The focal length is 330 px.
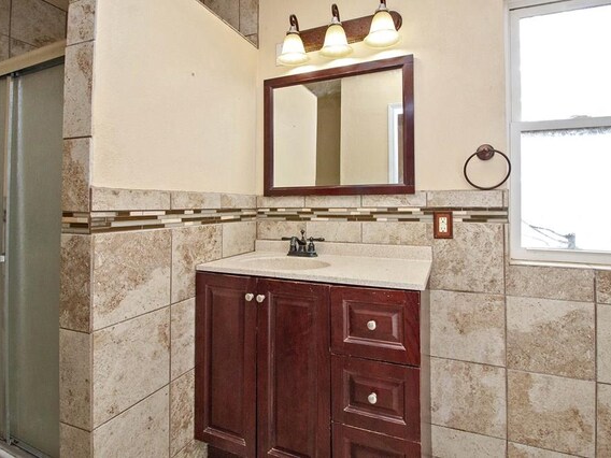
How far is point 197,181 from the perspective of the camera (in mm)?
1528

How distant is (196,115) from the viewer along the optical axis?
1513 mm

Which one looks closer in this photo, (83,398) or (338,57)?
(83,398)

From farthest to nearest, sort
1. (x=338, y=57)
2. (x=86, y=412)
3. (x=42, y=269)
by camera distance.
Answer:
(x=338, y=57) → (x=42, y=269) → (x=86, y=412)

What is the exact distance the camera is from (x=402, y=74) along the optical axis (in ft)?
5.22

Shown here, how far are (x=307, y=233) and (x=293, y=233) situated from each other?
9 centimetres

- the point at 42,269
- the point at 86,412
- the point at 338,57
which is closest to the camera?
the point at 86,412

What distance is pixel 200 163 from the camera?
1.54 meters

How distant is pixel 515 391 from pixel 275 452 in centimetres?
104

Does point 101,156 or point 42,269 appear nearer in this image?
point 101,156

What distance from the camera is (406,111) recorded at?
159cm

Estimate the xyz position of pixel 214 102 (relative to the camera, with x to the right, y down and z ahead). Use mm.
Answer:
(-445, -622, 1635)

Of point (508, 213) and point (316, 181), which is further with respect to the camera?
point (316, 181)

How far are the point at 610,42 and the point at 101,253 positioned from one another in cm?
218

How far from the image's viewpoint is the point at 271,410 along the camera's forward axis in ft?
4.33

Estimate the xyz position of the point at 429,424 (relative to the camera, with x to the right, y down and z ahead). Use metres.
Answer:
(0.56, 0.87, 1.45)

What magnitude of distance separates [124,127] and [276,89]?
978 millimetres

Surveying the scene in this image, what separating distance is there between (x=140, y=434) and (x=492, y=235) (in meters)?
1.63

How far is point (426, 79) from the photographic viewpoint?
1.57 metres

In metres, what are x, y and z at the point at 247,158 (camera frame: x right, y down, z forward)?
(-0.33, -0.40, 1.90)

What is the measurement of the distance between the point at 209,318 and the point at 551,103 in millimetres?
1820

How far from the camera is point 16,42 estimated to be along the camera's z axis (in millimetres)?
2061

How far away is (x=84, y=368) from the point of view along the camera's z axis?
109 centimetres
